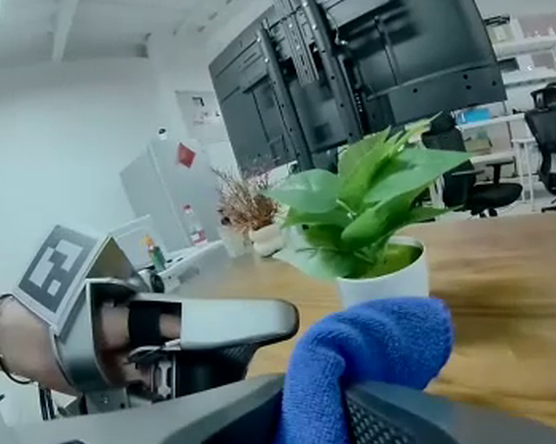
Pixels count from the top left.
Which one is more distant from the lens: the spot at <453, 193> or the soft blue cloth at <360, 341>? the spot at <453, 193>
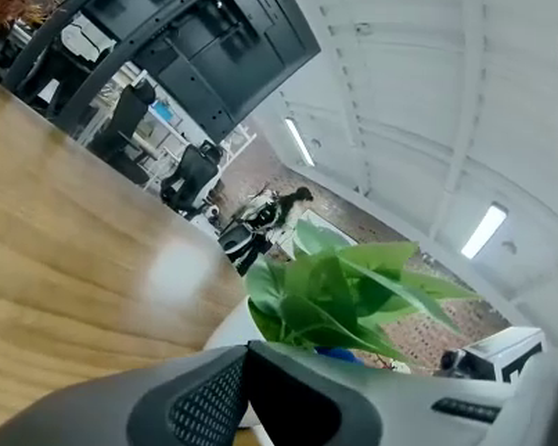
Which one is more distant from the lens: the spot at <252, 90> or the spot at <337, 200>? the spot at <337, 200>
